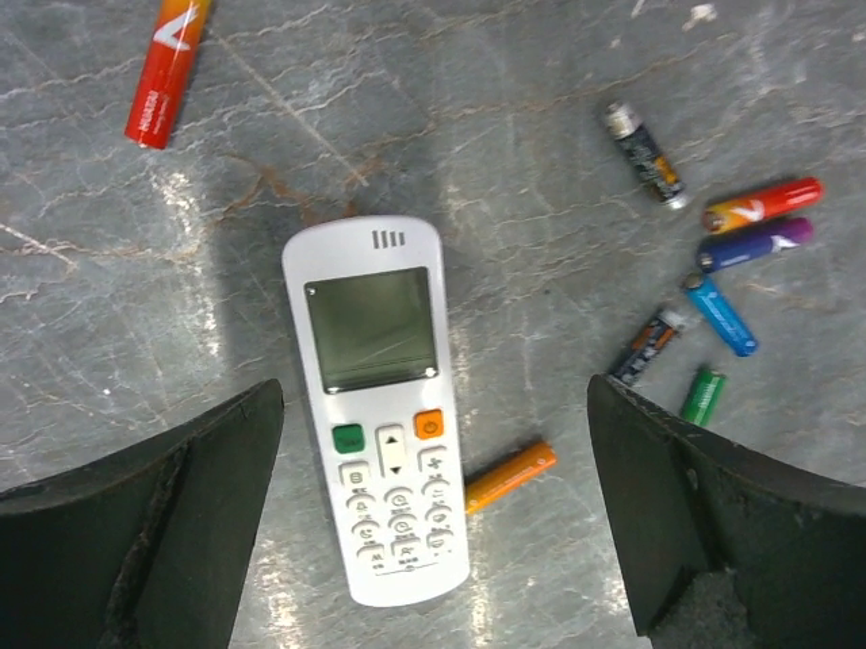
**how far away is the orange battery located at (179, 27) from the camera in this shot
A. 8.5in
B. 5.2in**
B. 5.2in

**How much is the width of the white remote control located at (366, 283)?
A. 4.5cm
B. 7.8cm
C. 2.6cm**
A. 4.5cm

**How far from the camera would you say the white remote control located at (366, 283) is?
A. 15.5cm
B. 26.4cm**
A. 15.5cm

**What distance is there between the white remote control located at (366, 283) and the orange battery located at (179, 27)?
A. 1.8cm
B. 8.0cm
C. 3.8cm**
B. 8.0cm

